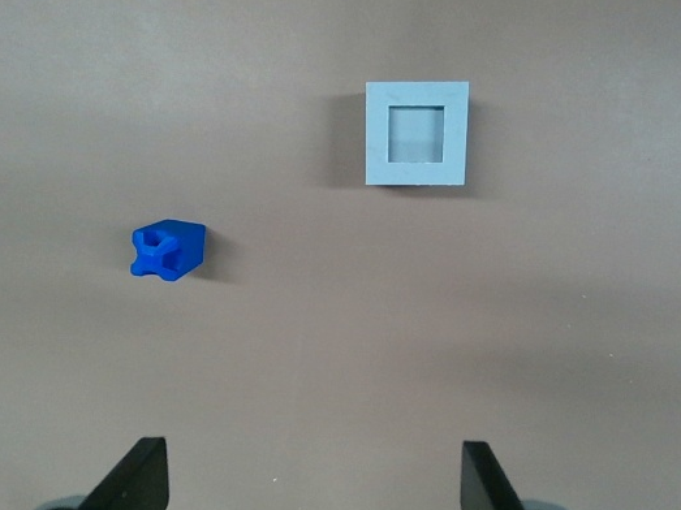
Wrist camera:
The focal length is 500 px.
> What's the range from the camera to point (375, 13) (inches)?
19.9 inches
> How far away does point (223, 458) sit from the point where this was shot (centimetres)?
60.8 centimetres
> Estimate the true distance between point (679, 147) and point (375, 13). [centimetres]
34.5 centimetres
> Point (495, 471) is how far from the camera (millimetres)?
118 millimetres
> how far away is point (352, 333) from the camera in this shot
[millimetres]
570 millimetres
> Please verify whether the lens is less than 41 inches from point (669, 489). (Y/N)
Y
